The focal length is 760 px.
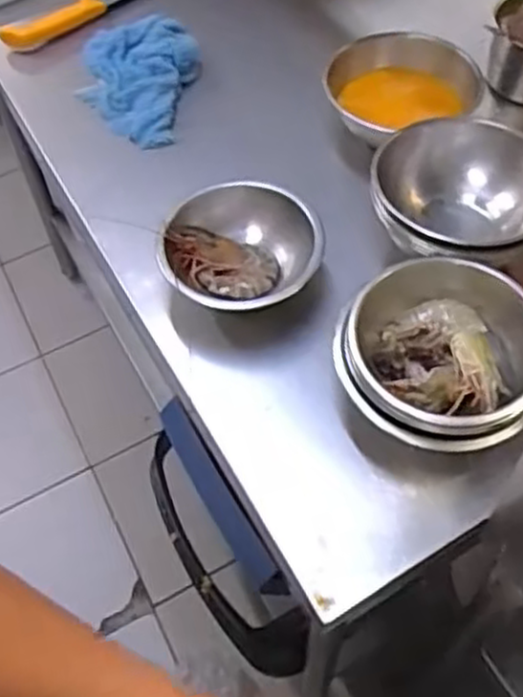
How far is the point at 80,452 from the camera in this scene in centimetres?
153.8

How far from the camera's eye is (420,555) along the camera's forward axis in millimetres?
616

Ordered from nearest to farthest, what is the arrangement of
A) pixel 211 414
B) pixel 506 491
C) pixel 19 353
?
pixel 506 491, pixel 211 414, pixel 19 353

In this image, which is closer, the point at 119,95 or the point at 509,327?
the point at 509,327

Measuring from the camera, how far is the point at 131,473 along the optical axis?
151.0 centimetres

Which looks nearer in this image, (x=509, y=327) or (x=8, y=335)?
(x=509, y=327)

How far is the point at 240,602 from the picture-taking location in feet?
3.617

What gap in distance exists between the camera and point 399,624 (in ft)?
3.804

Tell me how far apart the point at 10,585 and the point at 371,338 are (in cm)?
36.2

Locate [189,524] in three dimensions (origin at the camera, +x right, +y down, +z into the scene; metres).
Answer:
(-0.111, 0.266, 1.195)

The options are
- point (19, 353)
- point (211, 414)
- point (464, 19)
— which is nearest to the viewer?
point (211, 414)

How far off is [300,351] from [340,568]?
19.9 centimetres

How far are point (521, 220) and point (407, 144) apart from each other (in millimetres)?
132

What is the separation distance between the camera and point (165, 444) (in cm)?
122.8

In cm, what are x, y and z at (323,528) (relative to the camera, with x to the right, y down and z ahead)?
(4.9, 14.2, 62.9)

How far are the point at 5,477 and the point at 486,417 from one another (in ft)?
3.876

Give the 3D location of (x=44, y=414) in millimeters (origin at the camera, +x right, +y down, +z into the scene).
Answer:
(-452, 134, 1589)

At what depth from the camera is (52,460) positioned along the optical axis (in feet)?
5.049

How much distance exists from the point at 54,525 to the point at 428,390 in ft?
3.452

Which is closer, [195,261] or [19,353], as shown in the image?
[195,261]

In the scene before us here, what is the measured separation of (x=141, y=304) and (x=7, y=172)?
1316 millimetres

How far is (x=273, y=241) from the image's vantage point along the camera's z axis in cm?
73.7

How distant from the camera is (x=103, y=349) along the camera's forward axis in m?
1.625
